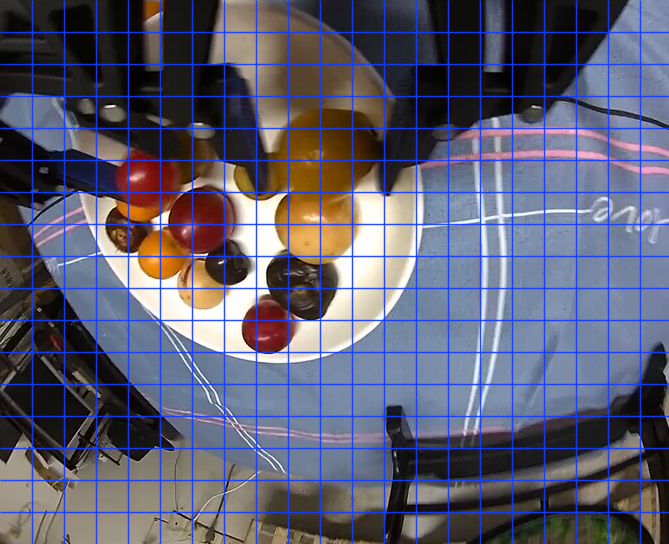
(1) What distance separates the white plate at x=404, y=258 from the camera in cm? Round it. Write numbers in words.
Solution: sixteen centimetres
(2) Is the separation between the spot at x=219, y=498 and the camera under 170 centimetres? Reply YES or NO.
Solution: YES
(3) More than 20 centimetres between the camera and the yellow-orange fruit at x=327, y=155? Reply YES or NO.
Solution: NO
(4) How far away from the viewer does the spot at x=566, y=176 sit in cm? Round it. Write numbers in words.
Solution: fourteen centimetres
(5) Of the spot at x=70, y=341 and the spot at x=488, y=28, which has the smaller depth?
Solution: the spot at x=488, y=28
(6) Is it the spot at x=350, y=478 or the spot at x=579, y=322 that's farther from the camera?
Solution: the spot at x=350, y=478
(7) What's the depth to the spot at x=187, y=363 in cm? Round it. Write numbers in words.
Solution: thirty-two centimetres
